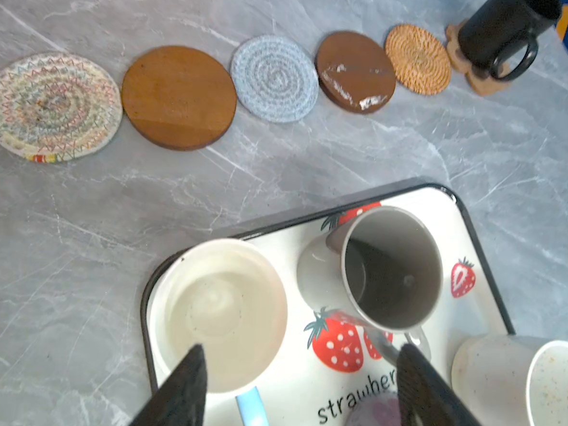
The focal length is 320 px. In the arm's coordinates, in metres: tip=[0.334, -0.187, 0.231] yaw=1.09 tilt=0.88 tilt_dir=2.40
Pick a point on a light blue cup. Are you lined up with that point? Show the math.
Light blue cup: at (217, 300)
Spot straight below the gripper: (229, 333)
Error right in the picture ≈ -0.012 m
Error up in the picture ≈ 0.025 m
Picture right, in the arm's axes = (cos(yaw), sin(yaw)) = (cos(1.09), sin(1.09)) = (0.462, 0.887)
Picture up, in the arm's axes = (-sin(yaw), cos(yaw)) = (-0.887, 0.462)
Move = error right · picture right + error up · picture up = -0.012 · (0.462, 0.887) + 0.025 · (-0.887, 0.462) = (-0.028, 0.001) m
Target = tip + move = (0.334, -0.187) + (-0.028, 0.001) = (0.306, -0.186) m
Length of the move = √((-0.028)² + 0.001²) = 0.028 m
Lined up (within 0.02 m)? 0.028 ≥ 0.02, so no
